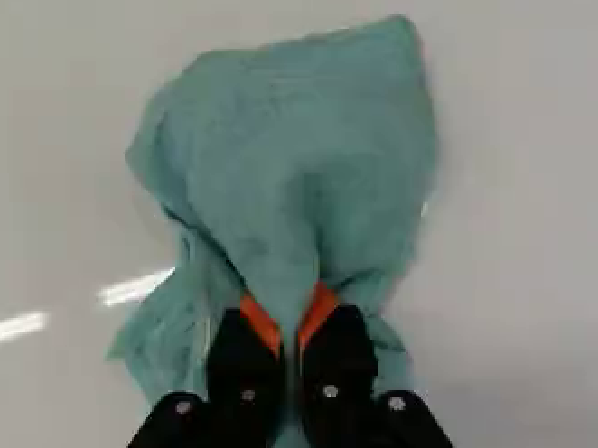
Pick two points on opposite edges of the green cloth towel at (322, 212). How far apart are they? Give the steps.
Real span ≈ 12.7 cm
Edges: (158, 199), (417, 220)
Apparent span = √((417 - 158)² + (220 - 199)²) = 260 px
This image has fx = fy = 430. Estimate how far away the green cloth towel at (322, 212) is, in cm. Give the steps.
Depth = focal length · real span / apparent span = 430 · 12.7 / 260 = 21.0 cm
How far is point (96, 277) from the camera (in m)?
0.25
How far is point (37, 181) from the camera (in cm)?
27.3
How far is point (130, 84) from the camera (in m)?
0.27
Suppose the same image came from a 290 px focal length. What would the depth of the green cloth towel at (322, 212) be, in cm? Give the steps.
Depth = focal length · real span / apparent span = 290 · 12.7 / 260 = 14.2 cm
